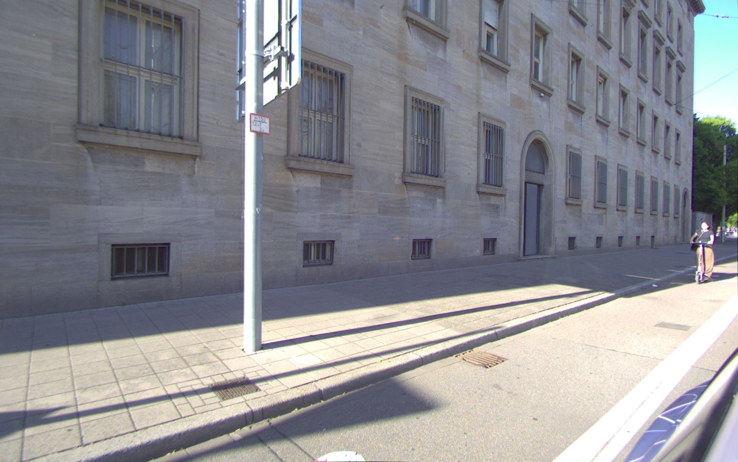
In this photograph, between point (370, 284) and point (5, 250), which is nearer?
point (5, 250)

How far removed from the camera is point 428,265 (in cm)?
1042

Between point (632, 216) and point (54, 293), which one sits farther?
point (632, 216)

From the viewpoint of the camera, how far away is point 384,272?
30.7 ft

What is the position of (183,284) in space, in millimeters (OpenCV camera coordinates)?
(-3025, 933, 6377)

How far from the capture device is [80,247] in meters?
5.50

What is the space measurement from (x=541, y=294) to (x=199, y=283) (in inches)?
259

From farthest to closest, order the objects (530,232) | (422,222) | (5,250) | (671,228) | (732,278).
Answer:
(671,228) → (530,232) → (732,278) → (422,222) → (5,250)

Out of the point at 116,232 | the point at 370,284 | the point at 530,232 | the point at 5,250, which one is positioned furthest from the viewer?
the point at 530,232

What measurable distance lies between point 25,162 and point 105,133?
1.00 m

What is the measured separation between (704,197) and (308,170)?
48.5 meters

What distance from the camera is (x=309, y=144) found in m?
7.91

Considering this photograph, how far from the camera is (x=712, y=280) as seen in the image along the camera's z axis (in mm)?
11014

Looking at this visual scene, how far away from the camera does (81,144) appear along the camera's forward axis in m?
5.49

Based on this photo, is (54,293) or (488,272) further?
(488,272)

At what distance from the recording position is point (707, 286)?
9.88 meters

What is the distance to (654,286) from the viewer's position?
32.7 ft

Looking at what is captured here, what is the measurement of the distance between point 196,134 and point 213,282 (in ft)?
8.02

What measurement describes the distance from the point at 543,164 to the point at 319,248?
1107cm

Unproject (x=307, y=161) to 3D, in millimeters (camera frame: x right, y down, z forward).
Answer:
(-1162, -1292, 7814)

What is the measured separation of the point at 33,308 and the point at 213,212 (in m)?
2.73

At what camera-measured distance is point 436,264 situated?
1063 centimetres

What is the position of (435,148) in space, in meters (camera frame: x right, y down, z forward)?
(2.02, -2.12, 10.72)
